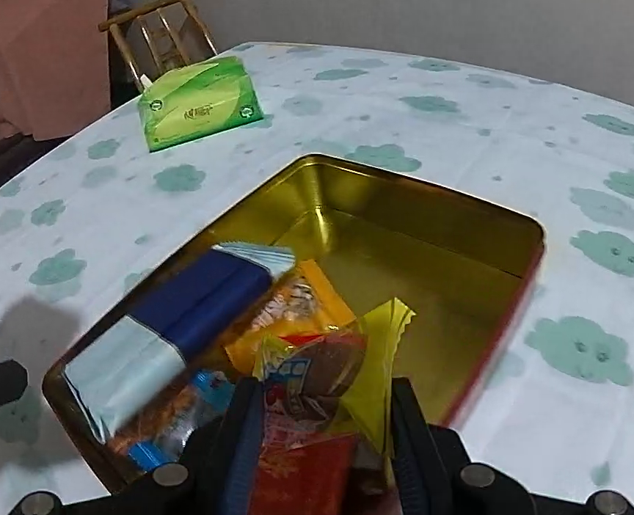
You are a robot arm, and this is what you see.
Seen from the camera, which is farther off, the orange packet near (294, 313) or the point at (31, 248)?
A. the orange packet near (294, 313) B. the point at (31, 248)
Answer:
B
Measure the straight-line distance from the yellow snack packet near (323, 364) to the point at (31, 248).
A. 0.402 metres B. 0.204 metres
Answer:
A
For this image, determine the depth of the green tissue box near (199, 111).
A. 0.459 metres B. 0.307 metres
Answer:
A
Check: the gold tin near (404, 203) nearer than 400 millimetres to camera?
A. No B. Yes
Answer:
B
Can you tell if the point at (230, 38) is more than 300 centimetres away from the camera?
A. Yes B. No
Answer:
B
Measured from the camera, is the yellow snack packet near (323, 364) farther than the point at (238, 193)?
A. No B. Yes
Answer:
A
